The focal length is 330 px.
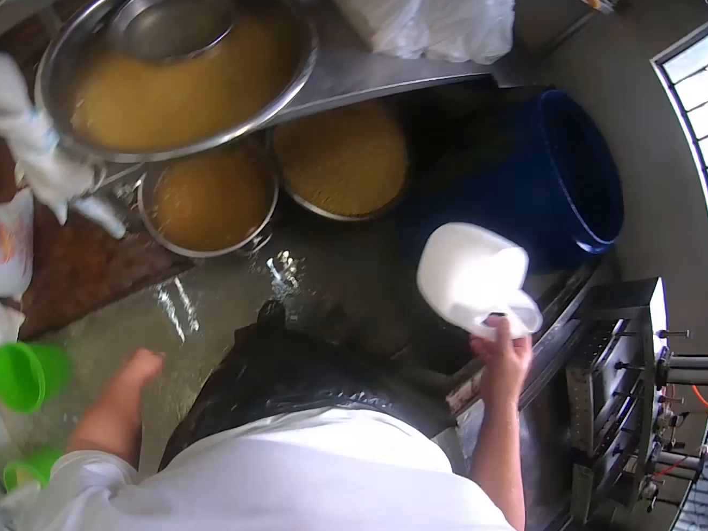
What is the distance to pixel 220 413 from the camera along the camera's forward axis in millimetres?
324

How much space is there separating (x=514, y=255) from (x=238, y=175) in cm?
91.7

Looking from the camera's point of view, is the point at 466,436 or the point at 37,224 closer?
the point at 466,436

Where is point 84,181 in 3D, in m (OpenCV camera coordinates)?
(-0.470, -0.156, 0.433)

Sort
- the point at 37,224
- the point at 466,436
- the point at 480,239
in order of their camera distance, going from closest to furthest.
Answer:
the point at 480,239 < the point at 466,436 < the point at 37,224

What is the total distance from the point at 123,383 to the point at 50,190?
363 millimetres

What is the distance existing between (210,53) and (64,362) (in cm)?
145.7

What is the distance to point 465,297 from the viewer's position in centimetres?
55.1

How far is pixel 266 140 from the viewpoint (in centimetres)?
109.4

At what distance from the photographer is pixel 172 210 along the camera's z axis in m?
0.960

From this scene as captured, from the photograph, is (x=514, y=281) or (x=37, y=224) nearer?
(x=514, y=281)

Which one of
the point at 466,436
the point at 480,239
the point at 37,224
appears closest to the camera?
the point at 480,239

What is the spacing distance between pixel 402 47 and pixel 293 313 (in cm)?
110.7

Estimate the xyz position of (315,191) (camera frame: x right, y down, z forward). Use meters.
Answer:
(-0.129, -0.258, 1.135)

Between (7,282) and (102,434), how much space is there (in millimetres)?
1053

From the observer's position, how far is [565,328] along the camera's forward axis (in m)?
0.849

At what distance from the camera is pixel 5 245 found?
27.80 inches

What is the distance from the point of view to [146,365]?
20.48 inches

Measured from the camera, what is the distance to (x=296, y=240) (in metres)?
1.420

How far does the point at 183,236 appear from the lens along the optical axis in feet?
3.175

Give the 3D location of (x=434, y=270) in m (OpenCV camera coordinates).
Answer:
(0.151, 0.010, 0.609)

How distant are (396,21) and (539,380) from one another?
37.63 inches
